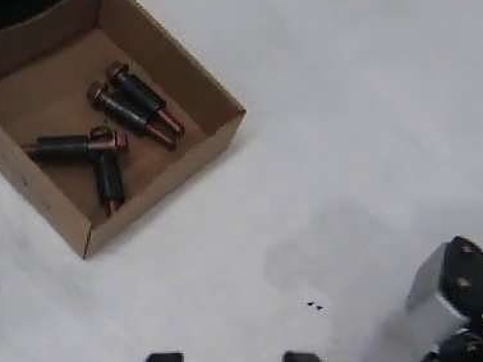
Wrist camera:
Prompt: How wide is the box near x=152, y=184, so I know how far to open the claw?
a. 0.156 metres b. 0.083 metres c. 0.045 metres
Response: a

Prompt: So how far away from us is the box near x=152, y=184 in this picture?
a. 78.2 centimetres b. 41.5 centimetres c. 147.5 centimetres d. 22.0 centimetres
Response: b

